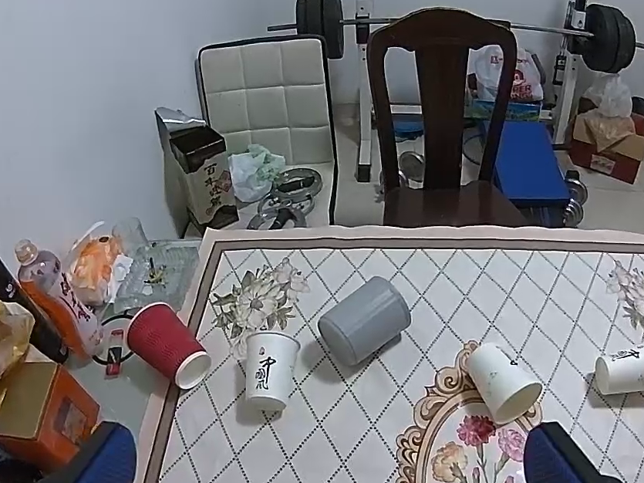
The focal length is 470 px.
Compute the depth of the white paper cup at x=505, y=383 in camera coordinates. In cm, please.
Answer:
53.7 centimeters
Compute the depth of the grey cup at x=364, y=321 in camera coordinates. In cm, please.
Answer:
61.2 centimeters
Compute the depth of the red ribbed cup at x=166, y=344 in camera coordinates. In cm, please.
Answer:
62.3 centimeters
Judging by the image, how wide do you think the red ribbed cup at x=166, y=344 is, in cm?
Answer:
7.7 centimeters
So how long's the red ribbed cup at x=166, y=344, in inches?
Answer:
5.2 inches
